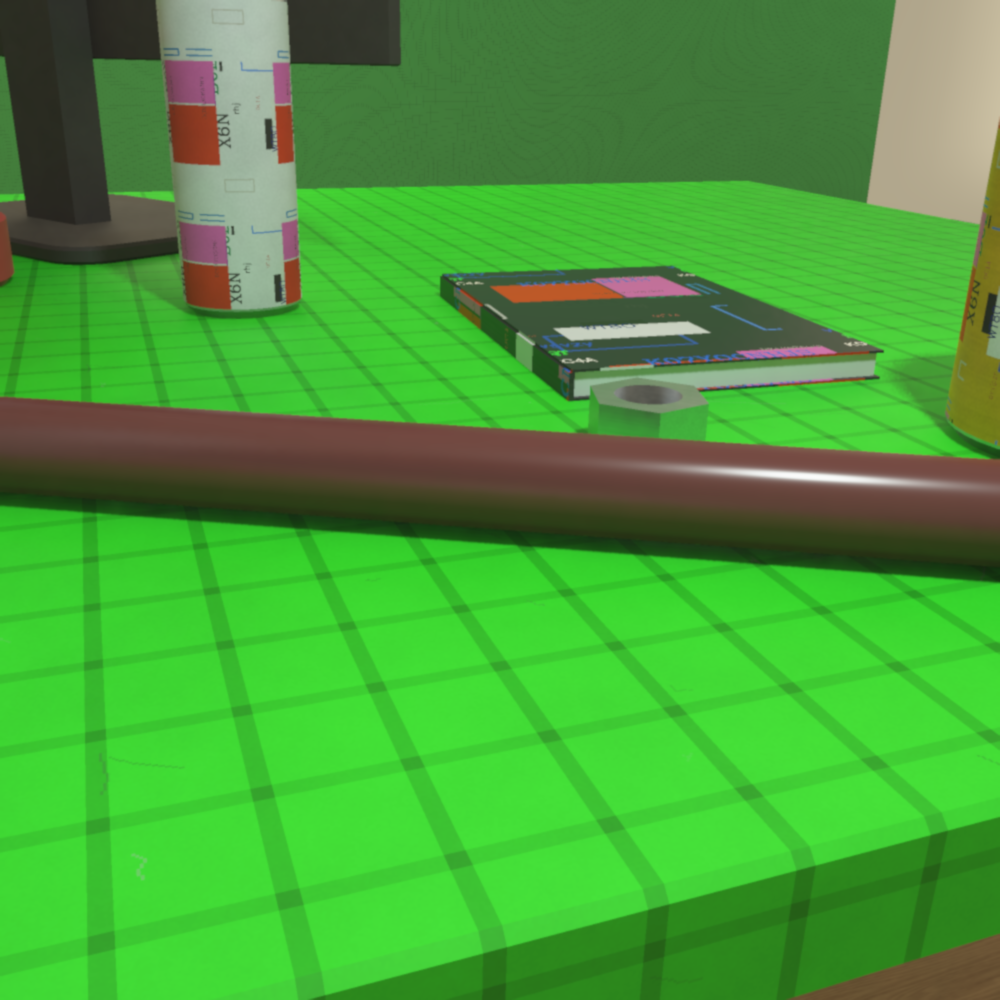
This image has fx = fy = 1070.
Of pixel (601, 839) and the book @ (650, 330), nearest the camera position is pixel (601, 839).
Compared with pixel (719, 502), the nut @ (648, 417) is farther from the lens by 6.0 cm.
From where the picture was taken, pixel (326, 830) is about 16.1 cm away.
The photo places pixel (886, 234) at a depth of 76.1 cm.
Judging by eye, pixel (134, 66) is 299.5 cm from the camera.
The segment joining the book @ (650, 330) and the nut @ (648, 417) has a length of 12.7 cm.
The distance between the lens and pixel (486, 444) is 25.2 cm.
The distance from the camera to pixel (567, 341) is 40.1 cm.
